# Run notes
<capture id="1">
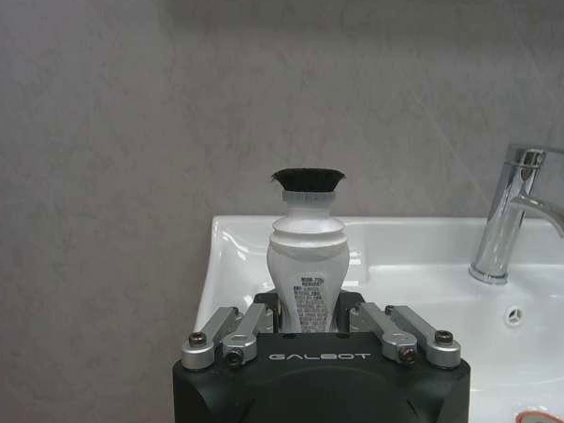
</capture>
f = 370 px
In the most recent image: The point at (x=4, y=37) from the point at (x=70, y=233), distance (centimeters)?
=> ~24.6 centimetres
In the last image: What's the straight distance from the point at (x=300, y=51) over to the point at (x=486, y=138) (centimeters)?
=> ~30.0 centimetres
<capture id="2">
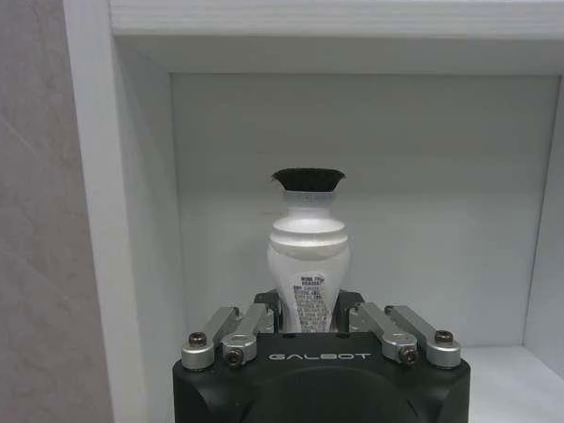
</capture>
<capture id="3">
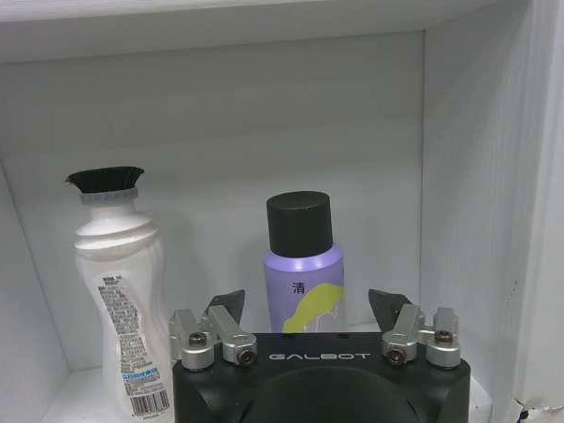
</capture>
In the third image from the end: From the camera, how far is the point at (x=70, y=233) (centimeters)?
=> ~50.6 centimetres
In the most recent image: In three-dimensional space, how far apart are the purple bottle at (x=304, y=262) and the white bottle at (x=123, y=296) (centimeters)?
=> ~9.1 centimetres
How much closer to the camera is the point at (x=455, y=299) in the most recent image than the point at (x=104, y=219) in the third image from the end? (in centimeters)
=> 28.2 centimetres
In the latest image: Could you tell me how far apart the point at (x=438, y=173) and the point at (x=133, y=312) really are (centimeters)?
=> ~19.6 centimetres
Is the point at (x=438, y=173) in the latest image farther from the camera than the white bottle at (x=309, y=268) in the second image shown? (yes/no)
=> yes
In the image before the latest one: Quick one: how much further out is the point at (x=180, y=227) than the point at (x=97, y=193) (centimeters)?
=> ~10.4 centimetres
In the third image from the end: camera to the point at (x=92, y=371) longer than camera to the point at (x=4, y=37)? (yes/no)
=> yes
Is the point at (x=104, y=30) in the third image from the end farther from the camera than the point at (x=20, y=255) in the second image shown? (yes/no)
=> yes
